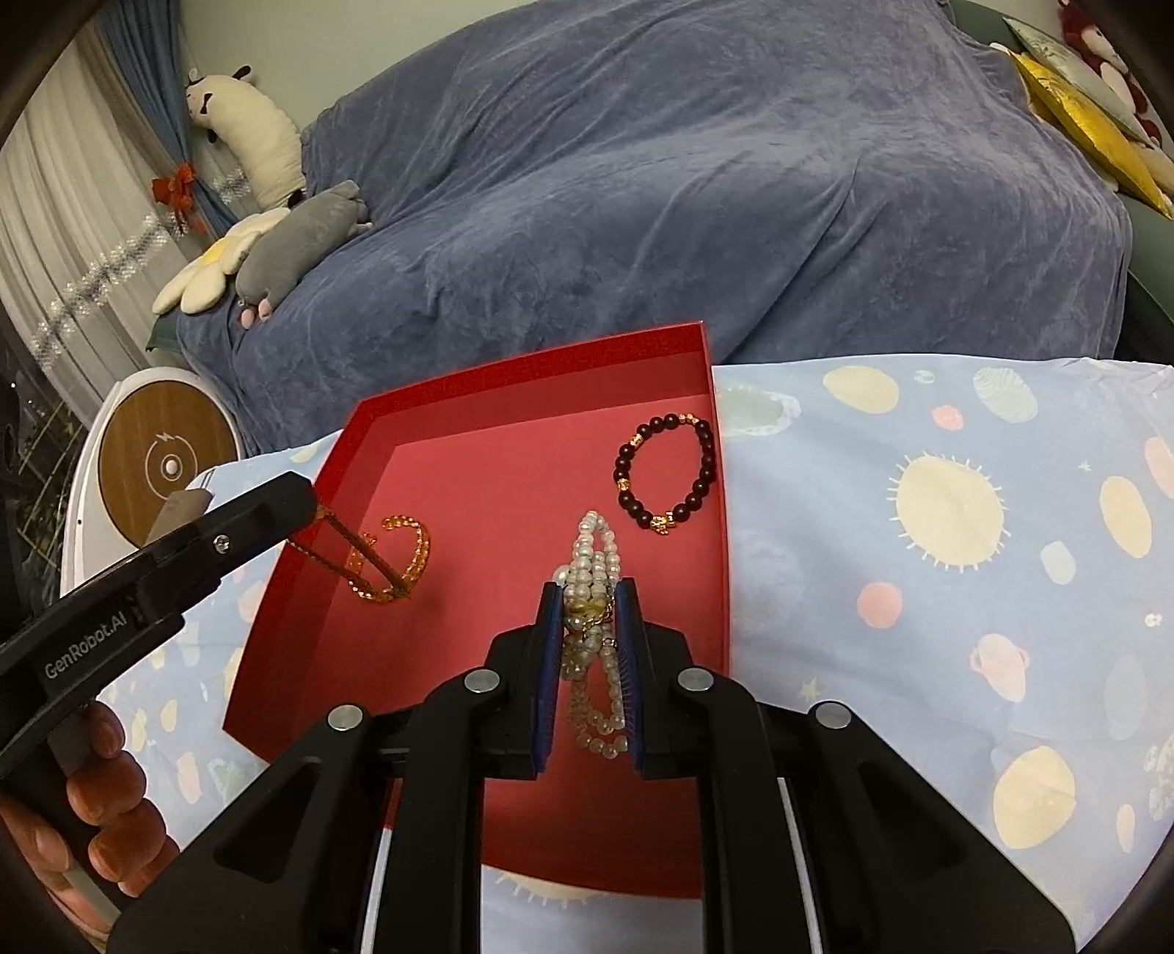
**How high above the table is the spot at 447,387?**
1.5 in.

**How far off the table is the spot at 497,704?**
4.1 in.

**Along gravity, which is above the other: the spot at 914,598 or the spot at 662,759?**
The spot at 662,759.

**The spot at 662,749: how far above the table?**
4.0 in.

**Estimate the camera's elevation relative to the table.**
7.1 in.

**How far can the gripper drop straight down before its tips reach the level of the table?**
2.4 in.

